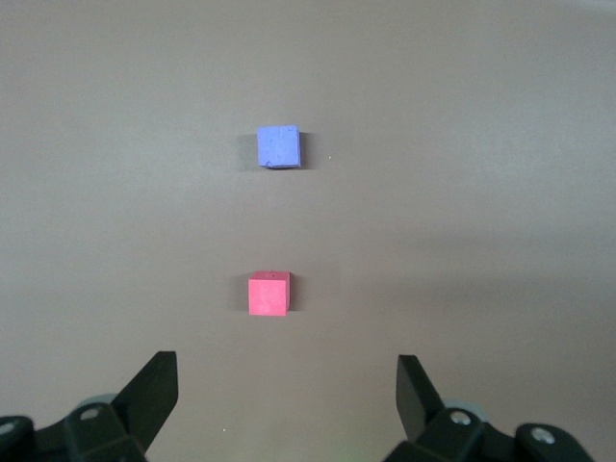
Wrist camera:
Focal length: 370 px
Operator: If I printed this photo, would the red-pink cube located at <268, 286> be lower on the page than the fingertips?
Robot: no
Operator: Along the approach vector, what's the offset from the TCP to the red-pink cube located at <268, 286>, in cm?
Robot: ~42.5 cm
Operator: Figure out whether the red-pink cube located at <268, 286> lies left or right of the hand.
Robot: left
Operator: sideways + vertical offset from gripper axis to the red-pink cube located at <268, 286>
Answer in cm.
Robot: 5.9 cm left, 5.6 cm down
